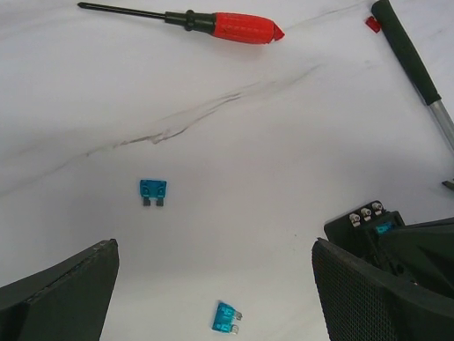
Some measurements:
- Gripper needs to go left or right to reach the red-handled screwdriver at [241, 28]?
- right
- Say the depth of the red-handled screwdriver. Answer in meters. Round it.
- 0.30 m
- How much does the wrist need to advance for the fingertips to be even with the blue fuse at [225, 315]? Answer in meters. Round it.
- 0.01 m
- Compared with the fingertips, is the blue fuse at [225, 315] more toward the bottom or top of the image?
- bottom
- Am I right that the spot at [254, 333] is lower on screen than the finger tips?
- yes
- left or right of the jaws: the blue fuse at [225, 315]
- right
